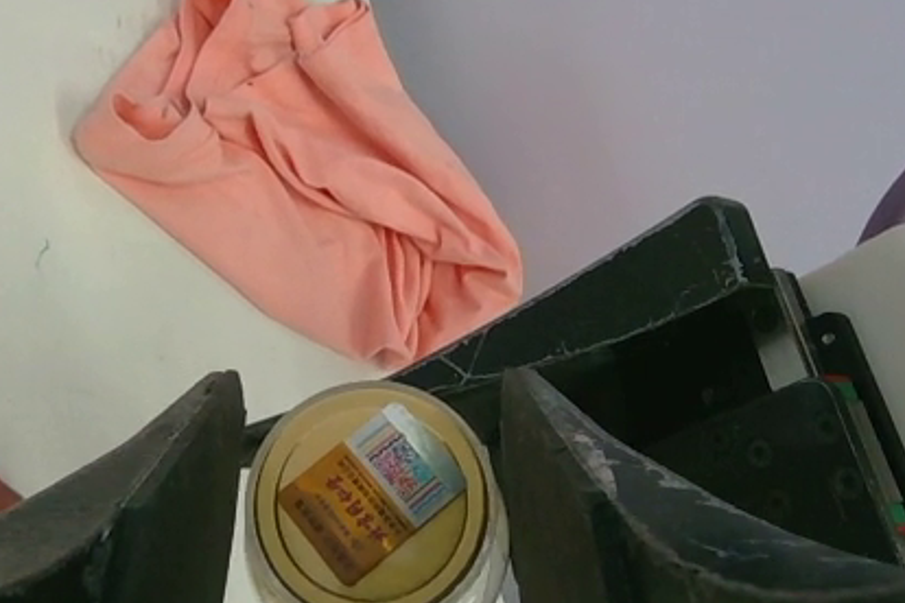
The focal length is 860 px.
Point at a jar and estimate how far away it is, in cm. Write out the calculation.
Location: (377, 531)
Endpoints: (248, 553), (501, 503)
Size in the image = √((501 − 248)² + (553 − 503)²) = 258 px
True size ≈ 4.0 cm
Distance = focal length × true size ÷ size in the image = 860 × 4.0 ÷ 258 = 13.3 cm
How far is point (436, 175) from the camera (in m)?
0.616
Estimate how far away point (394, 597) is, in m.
0.127
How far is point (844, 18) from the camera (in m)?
0.604
